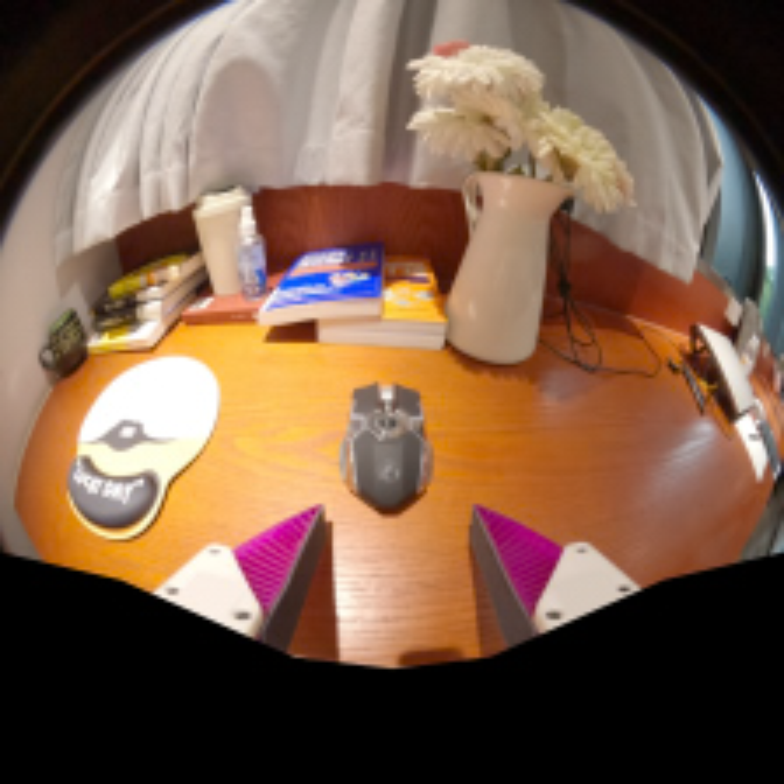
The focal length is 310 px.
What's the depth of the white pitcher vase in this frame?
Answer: About 30.9 centimeters.
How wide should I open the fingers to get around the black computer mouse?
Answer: About 6.4 centimeters.
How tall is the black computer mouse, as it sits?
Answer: About 3.7 centimeters.
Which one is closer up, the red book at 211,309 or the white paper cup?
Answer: The white paper cup.
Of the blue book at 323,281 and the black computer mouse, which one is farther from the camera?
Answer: The blue book.
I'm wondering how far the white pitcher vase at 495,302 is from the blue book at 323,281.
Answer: About 21.3 centimeters.
